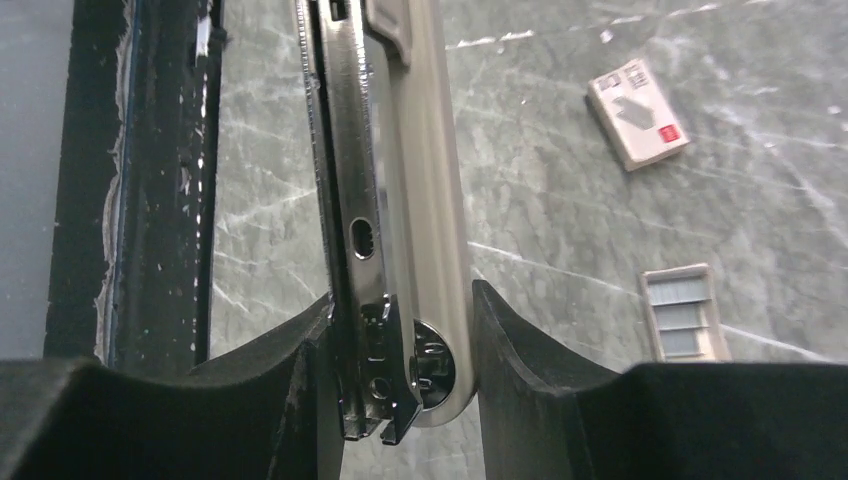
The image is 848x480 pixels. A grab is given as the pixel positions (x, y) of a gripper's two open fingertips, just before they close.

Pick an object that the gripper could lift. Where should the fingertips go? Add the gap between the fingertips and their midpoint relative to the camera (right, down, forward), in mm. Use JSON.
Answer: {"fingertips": [[586, 140], [677, 101]], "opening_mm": 52, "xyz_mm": [110, -64, 238]}

